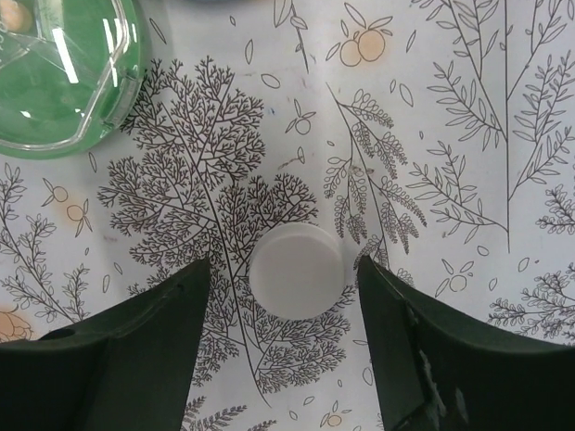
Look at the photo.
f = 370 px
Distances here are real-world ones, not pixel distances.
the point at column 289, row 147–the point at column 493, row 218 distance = 9.0 cm
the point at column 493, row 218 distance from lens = 15.1 cm
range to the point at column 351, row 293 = 16.1 cm
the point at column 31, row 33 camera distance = 11.4 cm
